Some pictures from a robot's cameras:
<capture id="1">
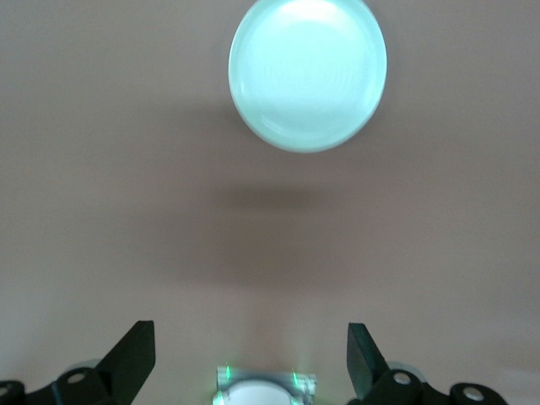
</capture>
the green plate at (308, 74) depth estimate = 393 millimetres.
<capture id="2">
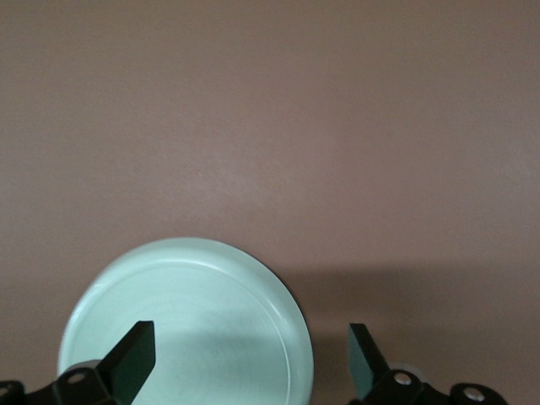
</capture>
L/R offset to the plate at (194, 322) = Left 43 millimetres.
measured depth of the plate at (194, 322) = 220 millimetres.
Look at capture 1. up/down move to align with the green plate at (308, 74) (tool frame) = Up 200 millimetres.
